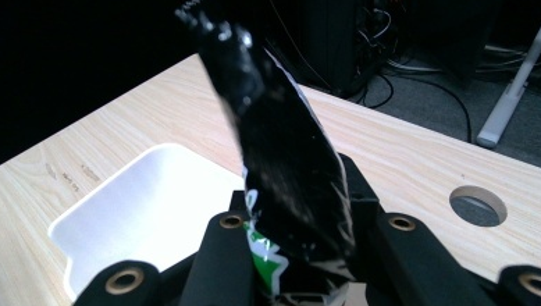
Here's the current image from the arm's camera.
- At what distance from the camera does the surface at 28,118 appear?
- Approximately 22.1 in.
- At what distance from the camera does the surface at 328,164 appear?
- Approximately 2.4 in.
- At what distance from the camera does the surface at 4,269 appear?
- Approximately 12.7 in.
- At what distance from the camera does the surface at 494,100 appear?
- Approximately 53.6 in.
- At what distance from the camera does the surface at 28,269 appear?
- Approximately 12.5 in.
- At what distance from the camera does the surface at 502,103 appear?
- Approximately 50.5 in.
